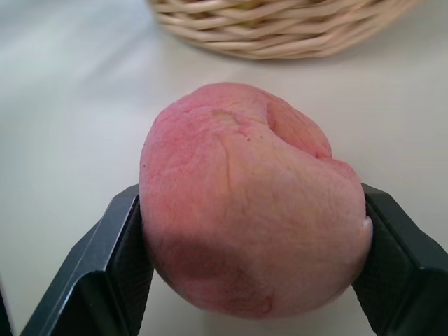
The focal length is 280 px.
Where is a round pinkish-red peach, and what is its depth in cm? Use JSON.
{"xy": [252, 211], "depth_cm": 5.7}
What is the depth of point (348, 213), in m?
0.06
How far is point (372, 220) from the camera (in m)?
0.07
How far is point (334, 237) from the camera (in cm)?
6.0
